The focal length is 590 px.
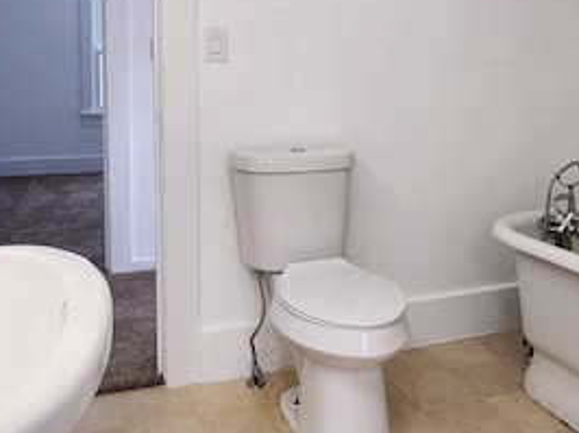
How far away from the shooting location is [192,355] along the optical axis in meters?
2.03

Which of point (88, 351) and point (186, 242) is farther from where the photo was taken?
point (186, 242)

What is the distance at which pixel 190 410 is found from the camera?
6.27 feet

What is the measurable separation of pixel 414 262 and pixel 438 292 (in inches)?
6.3

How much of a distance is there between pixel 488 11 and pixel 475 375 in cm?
128

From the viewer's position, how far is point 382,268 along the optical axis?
86.4 inches

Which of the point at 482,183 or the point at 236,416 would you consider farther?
the point at 482,183

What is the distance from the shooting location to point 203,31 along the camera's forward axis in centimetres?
177

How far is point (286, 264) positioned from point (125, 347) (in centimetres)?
80

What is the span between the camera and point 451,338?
2.33 m

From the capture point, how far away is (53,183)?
210 inches

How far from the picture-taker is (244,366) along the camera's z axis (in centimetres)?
208

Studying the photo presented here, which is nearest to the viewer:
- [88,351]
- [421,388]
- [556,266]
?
[88,351]

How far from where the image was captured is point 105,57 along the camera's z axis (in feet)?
9.04

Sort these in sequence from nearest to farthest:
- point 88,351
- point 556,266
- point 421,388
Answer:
1. point 88,351
2. point 556,266
3. point 421,388

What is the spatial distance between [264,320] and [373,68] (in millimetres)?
933

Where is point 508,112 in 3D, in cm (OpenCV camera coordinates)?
(84, -41, 221)

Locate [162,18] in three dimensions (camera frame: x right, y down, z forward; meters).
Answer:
(-0.39, -0.62, 1.74)

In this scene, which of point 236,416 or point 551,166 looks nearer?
point 236,416

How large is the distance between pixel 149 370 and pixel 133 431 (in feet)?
1.05

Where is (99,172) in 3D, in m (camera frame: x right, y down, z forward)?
(-1.88, -0.47, 5.83)

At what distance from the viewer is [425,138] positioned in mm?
2129

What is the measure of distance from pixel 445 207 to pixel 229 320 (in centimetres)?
88
